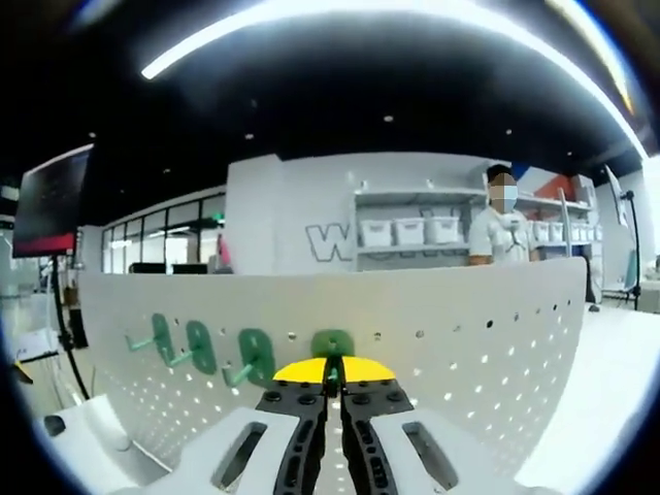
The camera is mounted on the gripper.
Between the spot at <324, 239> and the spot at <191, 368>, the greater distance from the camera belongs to the spot at <324, 239>.
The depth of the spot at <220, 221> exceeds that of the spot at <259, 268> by 0.9 m.
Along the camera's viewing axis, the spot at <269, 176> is 2.7 m out.
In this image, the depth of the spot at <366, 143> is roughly 2.6 m.
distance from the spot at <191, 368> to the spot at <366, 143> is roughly 2.9 m
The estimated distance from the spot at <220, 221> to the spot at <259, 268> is 1.6 m.
